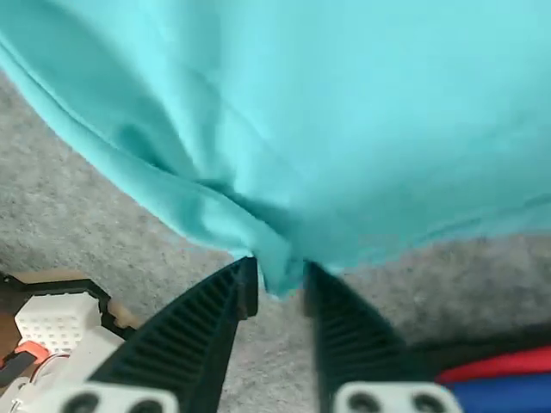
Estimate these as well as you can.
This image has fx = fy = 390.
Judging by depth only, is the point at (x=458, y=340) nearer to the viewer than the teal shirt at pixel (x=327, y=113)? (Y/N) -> N
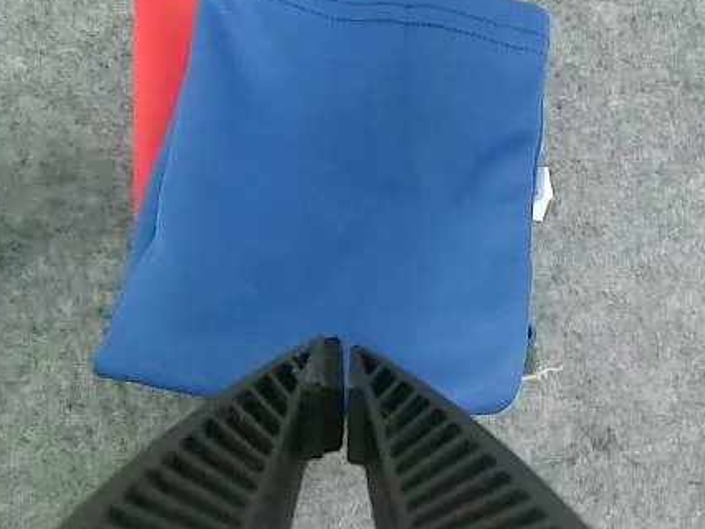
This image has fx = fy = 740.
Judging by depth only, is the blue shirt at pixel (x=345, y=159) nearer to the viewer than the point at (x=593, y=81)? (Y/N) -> Y
